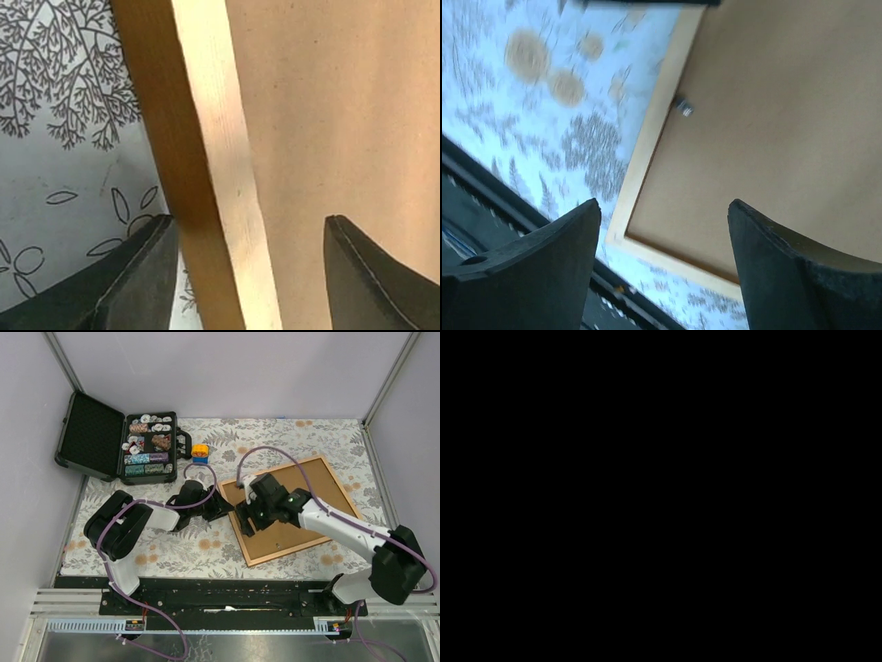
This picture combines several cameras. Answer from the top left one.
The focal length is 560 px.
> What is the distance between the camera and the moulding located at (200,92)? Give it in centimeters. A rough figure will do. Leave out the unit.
12
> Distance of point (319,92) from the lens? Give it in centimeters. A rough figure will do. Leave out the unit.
18
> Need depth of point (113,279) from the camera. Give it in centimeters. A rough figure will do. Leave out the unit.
10
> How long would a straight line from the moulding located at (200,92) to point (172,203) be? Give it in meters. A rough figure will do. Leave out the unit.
0.04
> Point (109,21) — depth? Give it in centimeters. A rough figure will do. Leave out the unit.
12
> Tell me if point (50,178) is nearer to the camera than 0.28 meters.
Yes.
